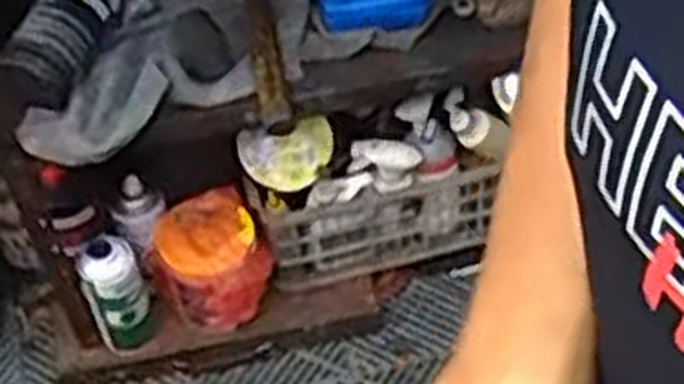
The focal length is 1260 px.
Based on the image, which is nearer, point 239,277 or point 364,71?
point 364,71

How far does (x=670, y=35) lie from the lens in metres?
0.256

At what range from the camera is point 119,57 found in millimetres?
1349

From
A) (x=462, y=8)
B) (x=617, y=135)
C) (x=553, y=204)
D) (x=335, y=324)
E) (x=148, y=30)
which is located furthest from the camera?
(x=335, y=324)

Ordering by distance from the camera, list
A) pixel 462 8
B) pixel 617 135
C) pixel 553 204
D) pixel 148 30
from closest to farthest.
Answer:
pixel 617 135 → pixel 553 204 → pixel 462 8 → pixel 148 30

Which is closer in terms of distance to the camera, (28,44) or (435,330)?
(28,44)

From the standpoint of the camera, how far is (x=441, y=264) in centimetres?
163.9

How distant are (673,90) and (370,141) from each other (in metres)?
1.204

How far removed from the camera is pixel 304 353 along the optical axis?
5.201 ft

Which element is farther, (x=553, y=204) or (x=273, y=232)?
(x=273, y=232)

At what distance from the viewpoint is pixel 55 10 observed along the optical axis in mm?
1304

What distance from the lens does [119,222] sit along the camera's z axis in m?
1.467

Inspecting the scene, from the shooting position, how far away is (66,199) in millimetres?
1379

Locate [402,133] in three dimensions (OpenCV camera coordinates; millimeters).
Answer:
(76, -72, 1558)

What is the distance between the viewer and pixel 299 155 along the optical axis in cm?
149.6

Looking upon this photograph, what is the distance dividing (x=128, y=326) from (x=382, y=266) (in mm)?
323

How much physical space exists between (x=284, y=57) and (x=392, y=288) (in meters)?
0.415

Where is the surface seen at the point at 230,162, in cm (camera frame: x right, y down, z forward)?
(-13.1, -3.4, 149.1)

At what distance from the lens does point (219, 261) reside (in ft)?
4.885

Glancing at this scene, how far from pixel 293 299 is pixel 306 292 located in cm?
1.8

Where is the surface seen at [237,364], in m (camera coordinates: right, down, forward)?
(-0.128, 0.212, 1.562)

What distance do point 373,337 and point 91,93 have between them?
498mm

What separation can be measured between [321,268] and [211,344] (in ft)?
0.534
